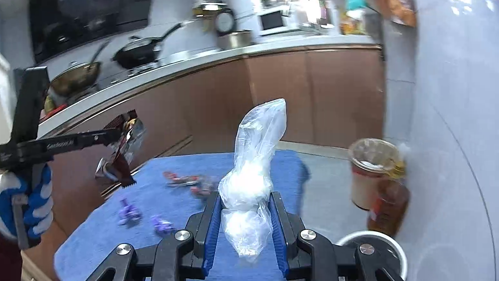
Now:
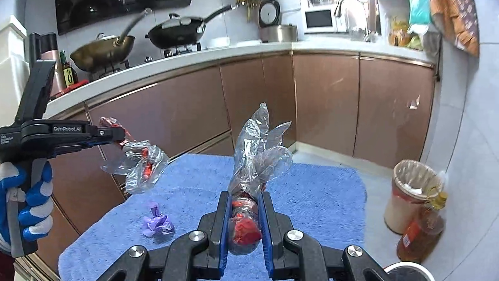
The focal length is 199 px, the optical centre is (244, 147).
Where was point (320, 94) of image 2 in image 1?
[276, 91]
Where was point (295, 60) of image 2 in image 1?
[249, 63]
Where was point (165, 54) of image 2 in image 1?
[130, 74]
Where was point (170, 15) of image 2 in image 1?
[131, 38]
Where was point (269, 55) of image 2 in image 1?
[224, 62]
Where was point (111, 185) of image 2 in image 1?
[95, 194]
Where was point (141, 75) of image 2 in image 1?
[111, 95]
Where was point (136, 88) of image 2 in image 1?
[107, 106]
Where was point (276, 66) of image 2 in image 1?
[230, 71]
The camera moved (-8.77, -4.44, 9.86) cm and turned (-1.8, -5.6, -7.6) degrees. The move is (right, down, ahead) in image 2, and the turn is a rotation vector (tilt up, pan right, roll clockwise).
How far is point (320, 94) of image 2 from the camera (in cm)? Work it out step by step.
Match in image 1: (276, 91)
Lens distortion: too large to triangulate
Estimated depth ≈ 114.2 cm
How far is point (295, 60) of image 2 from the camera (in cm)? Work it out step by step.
Match in image 1: (249, 63)
Lens distortion: too large to triangulate
Estimated depth ≈ 115.9 cm
